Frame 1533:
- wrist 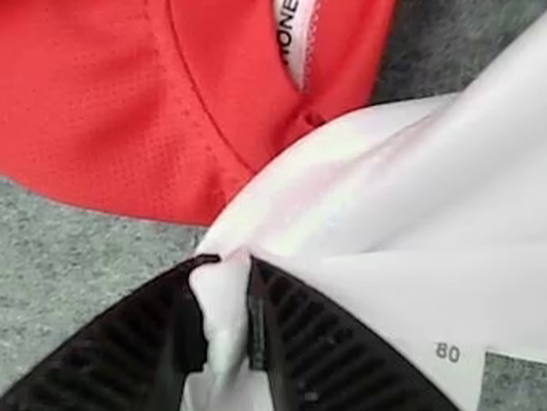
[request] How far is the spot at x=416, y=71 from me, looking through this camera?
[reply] 0.161m
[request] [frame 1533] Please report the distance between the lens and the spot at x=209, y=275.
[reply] 0.128m
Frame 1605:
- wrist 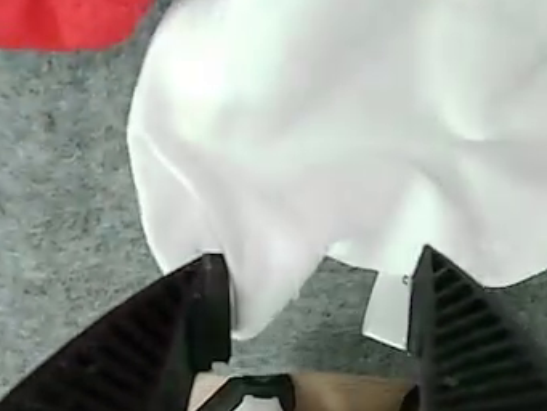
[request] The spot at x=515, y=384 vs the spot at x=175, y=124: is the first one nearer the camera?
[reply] yes
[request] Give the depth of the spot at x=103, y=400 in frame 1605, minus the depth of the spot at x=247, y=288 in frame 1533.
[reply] -0.036m
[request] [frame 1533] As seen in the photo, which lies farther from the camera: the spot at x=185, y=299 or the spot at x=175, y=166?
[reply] the spot at x=175, y=166
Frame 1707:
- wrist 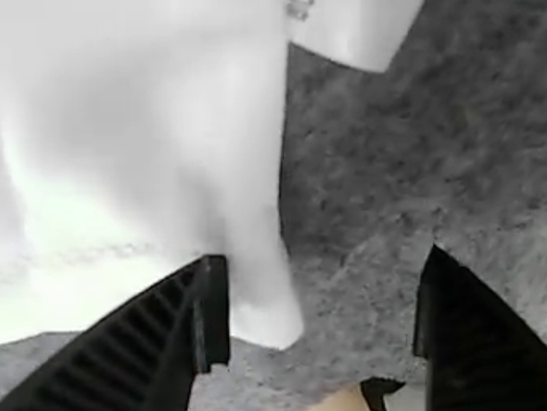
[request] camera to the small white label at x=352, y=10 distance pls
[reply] 0.104m
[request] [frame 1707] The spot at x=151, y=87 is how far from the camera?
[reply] 0.110m
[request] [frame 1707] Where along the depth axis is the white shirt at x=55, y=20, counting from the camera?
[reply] 0.102m
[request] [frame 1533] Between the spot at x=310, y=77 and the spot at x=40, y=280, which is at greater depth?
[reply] the spot at x=40, y=280
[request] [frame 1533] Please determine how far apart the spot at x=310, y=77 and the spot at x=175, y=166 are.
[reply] 0.032m
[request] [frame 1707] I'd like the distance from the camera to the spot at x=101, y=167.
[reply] 0.120m
